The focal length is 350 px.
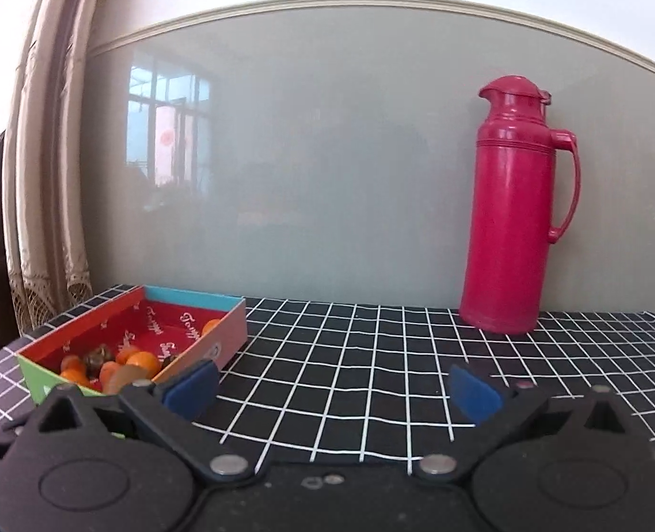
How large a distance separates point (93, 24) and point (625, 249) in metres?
1.270

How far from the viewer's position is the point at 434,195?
1.820 feet

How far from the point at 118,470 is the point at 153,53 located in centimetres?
76.9

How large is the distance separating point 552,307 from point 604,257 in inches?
5.83

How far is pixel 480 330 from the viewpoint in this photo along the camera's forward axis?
48.3cm

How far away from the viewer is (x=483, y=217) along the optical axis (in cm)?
47.4

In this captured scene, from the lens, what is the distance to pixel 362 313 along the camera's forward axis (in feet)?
1.796

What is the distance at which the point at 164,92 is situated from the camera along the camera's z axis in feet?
1.904

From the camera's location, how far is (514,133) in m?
0.414

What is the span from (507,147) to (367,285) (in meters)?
0.321

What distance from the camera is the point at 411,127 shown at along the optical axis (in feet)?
1.757

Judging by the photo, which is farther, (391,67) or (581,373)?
(391,67)

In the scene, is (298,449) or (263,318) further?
(263,318)

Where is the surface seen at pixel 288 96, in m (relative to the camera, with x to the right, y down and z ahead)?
(-0.068, -0.290, 0.553)

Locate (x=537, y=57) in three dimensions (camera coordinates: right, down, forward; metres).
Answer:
(0.368, -0.376, 0.466)

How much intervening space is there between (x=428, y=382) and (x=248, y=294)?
0.389 meters

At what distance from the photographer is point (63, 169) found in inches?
21.93

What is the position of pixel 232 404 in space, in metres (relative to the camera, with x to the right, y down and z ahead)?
(-0.091, 0.131, 0.312)

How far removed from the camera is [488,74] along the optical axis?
0.492 metres

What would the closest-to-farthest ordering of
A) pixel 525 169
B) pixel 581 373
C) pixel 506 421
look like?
pixel 506 421 < pixel 581 373 < pixel 525 169

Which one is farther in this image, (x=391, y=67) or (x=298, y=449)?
(x=391, y=67)

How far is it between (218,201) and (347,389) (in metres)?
0.420

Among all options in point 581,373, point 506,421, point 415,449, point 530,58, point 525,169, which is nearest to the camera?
point 506,421
